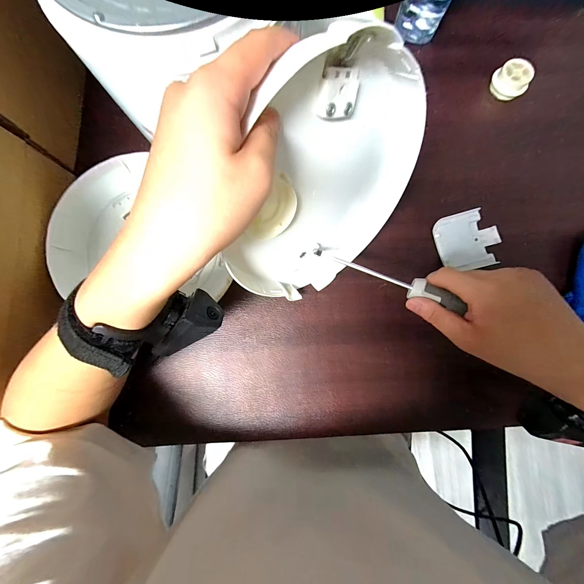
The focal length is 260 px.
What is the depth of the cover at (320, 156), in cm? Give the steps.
Opposite edges: (344, 20), (297, 300)
Real size ≈ 25.7 cm
Size in pixels = √((344 - 297)² + (300 - 20)²) = 284 px
Distance from the camera = focal length · real size / size in pixels = 260 · 25.7 / 284 = 23.5 cm
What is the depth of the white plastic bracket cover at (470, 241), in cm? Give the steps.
Opposite edges: (436, 250), (498, 232)
Real size ≈ 8.2 cm
Size in pixels = √((498 - 436)² + (250 - 232)²) = 65 px
Distance from the camera = focal length · real size / size in pixels = 260 · 8.2 / 65 = 32.8 cm
